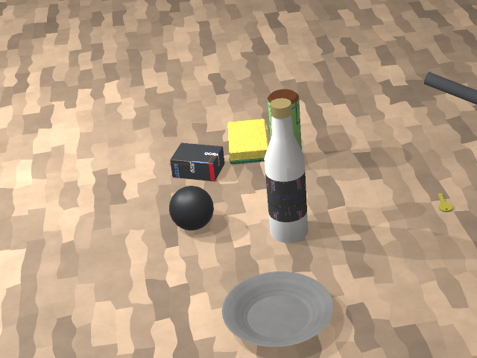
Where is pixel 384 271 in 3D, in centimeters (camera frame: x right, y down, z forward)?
(21.4, 13.5, 133.8)

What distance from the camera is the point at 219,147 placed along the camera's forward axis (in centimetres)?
159.3

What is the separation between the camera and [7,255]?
1447mm

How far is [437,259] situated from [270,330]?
28.5cm

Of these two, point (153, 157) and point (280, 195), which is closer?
point (280, 195)

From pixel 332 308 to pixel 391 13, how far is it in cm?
103.1

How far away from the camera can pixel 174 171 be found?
158.6cm

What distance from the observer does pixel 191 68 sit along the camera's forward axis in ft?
6.357

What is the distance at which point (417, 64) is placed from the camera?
1.869 meters

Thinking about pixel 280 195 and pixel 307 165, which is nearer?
pixel 280 195

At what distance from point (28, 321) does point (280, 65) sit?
0.846 meters

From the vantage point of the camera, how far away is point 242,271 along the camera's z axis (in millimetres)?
1366

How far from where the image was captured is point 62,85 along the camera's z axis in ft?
6.314

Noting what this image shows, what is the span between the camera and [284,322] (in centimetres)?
126.0

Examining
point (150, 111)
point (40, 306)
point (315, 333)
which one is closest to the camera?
point (315, 333)

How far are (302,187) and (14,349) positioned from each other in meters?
0.478

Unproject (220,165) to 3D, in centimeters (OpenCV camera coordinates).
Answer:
(-3.2, -2.4, 159.1)
